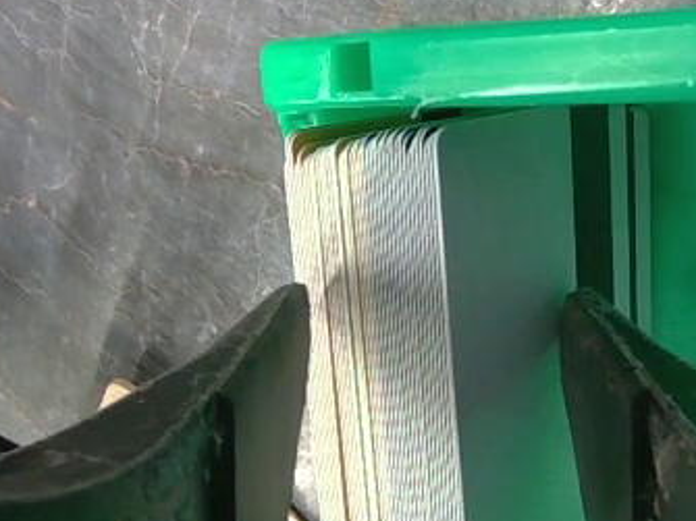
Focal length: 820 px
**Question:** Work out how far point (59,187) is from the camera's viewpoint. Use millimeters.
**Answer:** 297mm

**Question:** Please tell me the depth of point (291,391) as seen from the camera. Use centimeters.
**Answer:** 13.0cm

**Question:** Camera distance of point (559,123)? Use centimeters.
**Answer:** 13.5cm

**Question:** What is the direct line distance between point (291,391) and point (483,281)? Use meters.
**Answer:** 0.035m

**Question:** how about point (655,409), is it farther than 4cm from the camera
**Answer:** yes

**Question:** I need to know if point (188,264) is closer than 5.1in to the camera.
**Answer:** no

